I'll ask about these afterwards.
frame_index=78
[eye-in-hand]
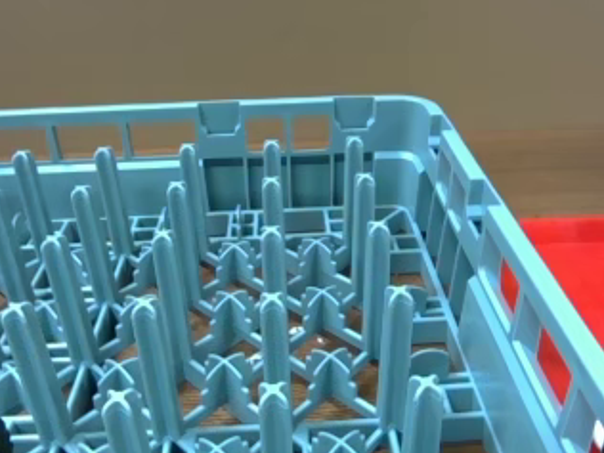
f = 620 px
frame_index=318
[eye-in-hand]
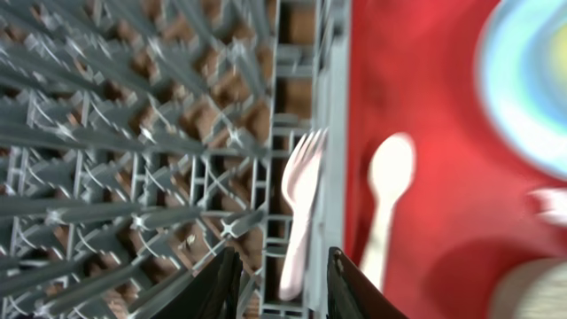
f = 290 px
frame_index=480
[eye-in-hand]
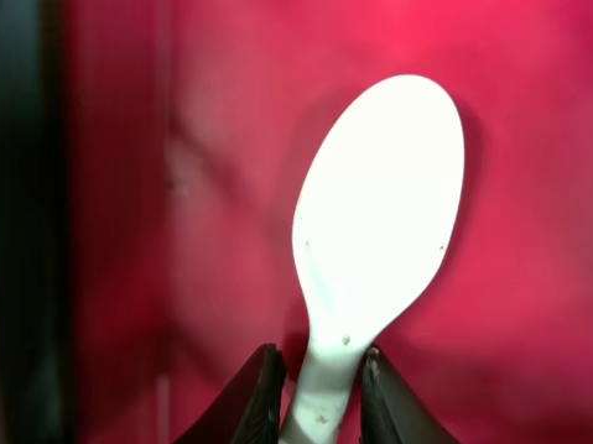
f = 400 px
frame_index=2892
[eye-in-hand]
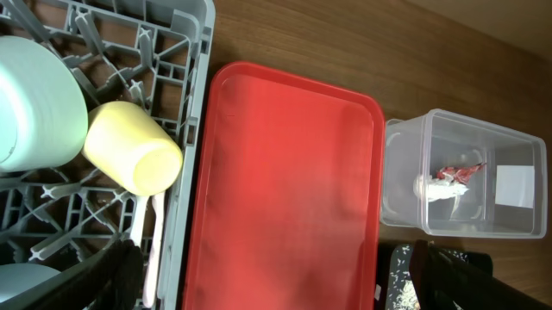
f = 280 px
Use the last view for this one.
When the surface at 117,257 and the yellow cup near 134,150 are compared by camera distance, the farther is the yellow cup near 134,150.
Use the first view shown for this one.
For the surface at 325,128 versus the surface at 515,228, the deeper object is the surface at 325,128.
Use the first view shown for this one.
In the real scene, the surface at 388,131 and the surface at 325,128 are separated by 0.05 metres, point to point.
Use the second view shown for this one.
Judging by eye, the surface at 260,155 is 0.22 metres from the camera.
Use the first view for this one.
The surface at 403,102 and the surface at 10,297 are 0.28 metres apart.
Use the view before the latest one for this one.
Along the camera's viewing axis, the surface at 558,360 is 0.09 metres out.
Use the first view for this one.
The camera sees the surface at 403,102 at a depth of 0.42 metres.
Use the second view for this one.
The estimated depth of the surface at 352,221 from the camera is 0.24 metres.
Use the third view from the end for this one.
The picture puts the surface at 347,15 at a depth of 0.16 metres.
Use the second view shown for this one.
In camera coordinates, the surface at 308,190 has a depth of 0.18 metres.
